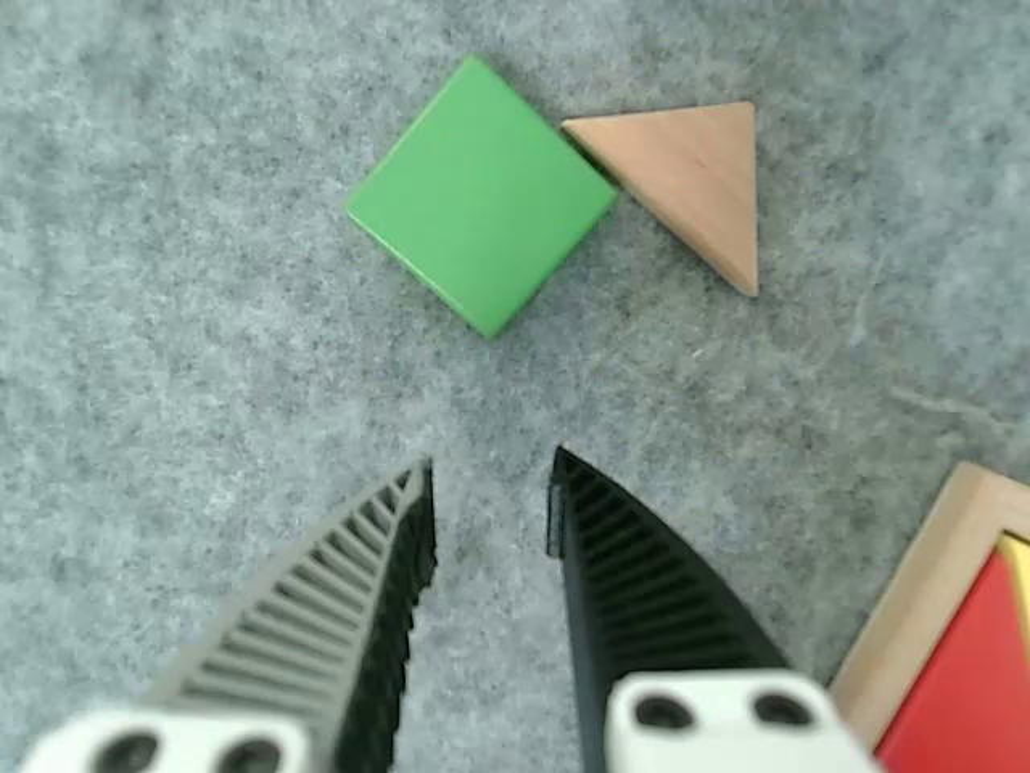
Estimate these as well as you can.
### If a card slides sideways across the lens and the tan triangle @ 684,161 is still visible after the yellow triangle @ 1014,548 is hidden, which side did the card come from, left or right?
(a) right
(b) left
(a) right

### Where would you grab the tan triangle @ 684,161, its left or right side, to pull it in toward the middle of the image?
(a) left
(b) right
(a) left

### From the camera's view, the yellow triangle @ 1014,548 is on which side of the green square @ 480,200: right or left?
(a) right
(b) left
(a) right

